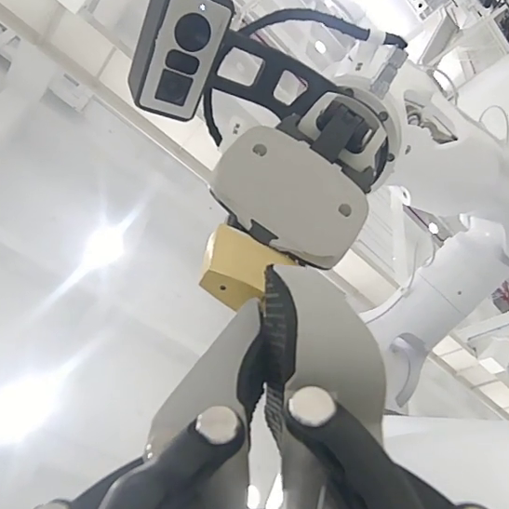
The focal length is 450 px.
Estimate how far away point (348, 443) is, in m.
0.08
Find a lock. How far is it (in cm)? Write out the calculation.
Position in the image: (229, 270)
Opposite edges: (224, 304), (257, 241)
Span in the image = √((257 − 224)² + (304 − 241)²) = 71 px
Real span ≈ 2.4 cm
Distance from the camera = focal length × real span / span in the image = 450 × 2.4 / 71 = 15.2 cm
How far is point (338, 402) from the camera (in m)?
0.09
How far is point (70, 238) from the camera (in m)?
4.22
